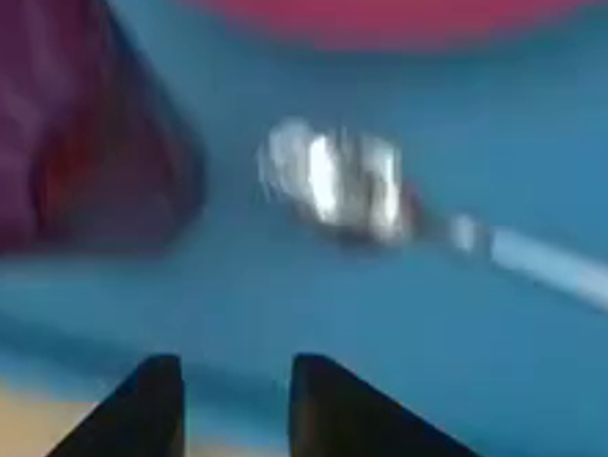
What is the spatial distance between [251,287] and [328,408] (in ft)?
0.722

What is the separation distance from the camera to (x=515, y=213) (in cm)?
29.6

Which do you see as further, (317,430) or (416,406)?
(416,406)

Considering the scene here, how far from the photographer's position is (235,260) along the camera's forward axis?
1.026 ft

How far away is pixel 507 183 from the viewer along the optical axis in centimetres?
29.8

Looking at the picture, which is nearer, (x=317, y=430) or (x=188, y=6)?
(x=317, y=430)

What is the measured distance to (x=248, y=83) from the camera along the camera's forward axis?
1.050ft

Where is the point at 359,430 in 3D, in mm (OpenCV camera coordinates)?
(5, 19, 86)

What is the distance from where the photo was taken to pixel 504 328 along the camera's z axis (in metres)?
0.293

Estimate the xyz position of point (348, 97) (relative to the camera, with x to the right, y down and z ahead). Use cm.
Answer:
(1.3, -4.4, 31.1)

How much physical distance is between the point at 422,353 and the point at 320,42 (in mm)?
111

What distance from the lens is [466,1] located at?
11.07 inches

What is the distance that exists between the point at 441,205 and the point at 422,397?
0.205 feet

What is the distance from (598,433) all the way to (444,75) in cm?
12.1

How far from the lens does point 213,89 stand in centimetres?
32.3

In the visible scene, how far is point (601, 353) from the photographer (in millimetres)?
286

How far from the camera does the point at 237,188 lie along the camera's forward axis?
12.43 inches

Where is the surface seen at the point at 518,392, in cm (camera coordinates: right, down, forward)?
(6.4, 5.1, 29.0)

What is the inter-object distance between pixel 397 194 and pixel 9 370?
149mm

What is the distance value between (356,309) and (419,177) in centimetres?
4.8
